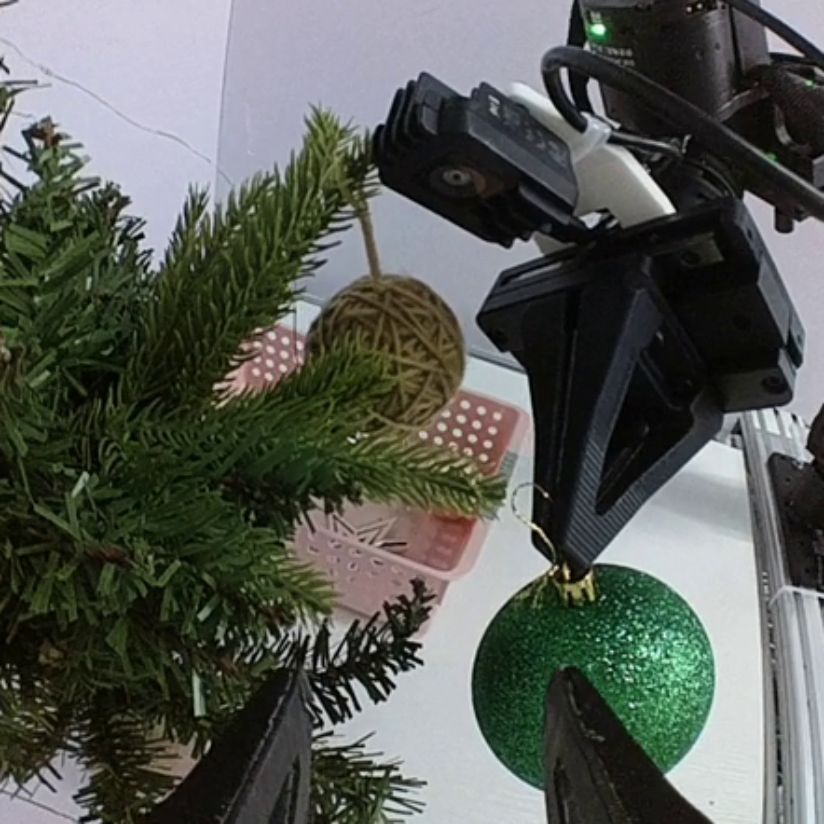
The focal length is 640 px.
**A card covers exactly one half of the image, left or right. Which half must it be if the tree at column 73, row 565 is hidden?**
left

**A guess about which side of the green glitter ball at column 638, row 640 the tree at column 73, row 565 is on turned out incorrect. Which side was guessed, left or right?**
right

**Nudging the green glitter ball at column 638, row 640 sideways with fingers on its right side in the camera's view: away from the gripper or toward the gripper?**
toward the gripper

